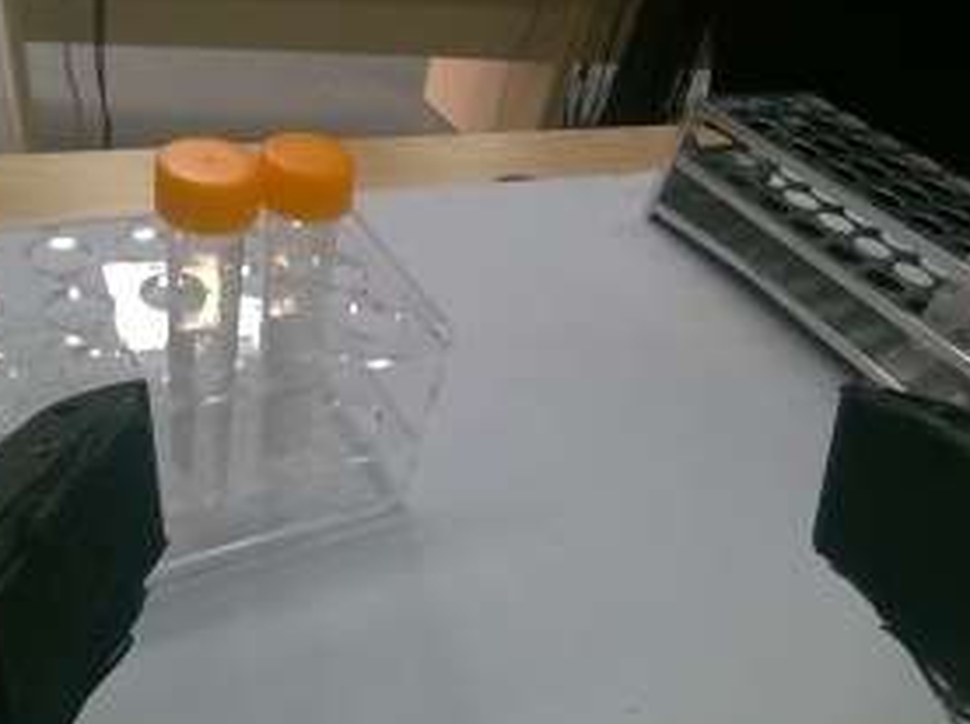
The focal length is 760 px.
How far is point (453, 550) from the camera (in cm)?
24.6
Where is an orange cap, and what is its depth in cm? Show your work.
Pixel: (204, 187)
Edges: (155, 185), (257, 185)
Apparent size = 257 - 155 = 102 px
Physical size ~ 1.9 cm
Depth = focal length * physical size / apparent size = 760 * 1.9 / 102 = 14.2 cm
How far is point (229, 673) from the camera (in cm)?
20.2
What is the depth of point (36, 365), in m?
0.17
